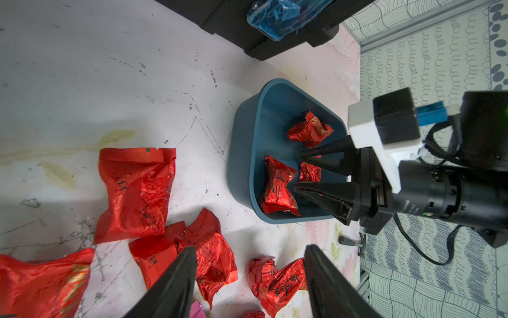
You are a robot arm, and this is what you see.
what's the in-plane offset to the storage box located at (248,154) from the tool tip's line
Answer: Left by 0.3 centimetres; up by 0.2 centimetres
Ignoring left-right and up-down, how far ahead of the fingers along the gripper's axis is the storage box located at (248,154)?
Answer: 11.0 centimetres
